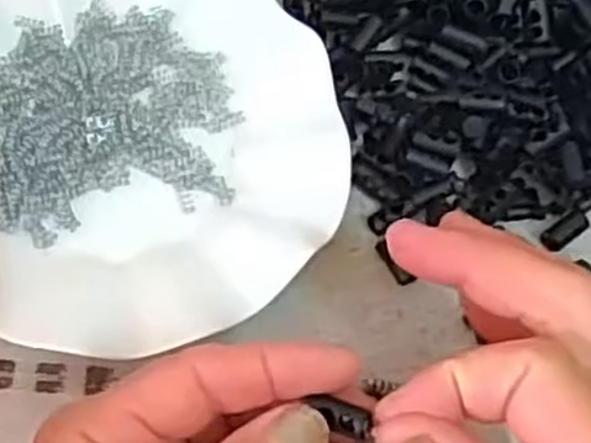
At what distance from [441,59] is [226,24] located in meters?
0.09

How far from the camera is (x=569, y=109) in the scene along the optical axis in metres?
0.38

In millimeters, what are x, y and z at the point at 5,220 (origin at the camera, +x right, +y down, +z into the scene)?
(-113, 0, 313)

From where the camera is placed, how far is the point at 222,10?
0.36 metres

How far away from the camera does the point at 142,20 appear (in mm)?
357

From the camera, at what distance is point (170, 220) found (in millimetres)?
332

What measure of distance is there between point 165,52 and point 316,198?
0.09 metres

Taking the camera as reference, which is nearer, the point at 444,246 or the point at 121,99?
the point at 444,246

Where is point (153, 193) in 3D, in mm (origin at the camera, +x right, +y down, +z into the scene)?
(-57, -11, 335)

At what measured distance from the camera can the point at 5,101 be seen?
32.8 centimetres

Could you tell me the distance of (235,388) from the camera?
9.85 inches

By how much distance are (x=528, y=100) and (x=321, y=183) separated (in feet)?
0.32

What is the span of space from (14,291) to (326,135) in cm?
13.7

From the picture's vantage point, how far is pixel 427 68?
37.6 centimetres

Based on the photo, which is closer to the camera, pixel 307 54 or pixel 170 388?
pixel 170 388

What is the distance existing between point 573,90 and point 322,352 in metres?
0.19

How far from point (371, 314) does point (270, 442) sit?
104 millimetres

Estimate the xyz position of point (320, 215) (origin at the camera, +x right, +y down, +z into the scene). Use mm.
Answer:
(8, -3, 328)

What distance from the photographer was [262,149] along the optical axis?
0.34 m

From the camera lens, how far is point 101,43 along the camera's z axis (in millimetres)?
351
